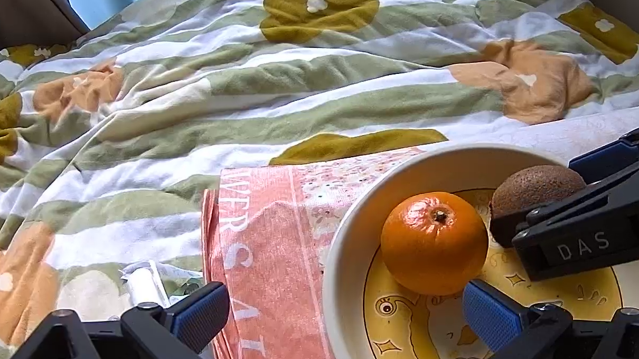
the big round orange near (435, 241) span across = 5.7 cm
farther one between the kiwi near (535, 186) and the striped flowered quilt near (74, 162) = the striped flowered quilt
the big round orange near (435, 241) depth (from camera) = 18.8 cm
